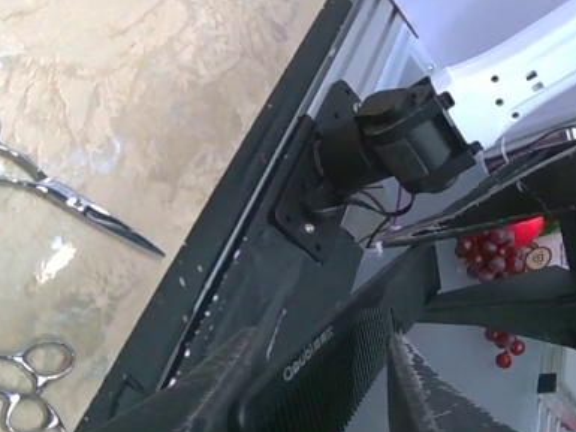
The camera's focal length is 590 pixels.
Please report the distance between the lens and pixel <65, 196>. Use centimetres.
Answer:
38.6 cm
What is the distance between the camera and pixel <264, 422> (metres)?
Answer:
0.106 m
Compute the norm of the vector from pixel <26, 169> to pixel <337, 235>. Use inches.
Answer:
10.8 in
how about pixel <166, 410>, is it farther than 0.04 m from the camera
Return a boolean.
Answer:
true
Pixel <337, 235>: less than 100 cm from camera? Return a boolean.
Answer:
true
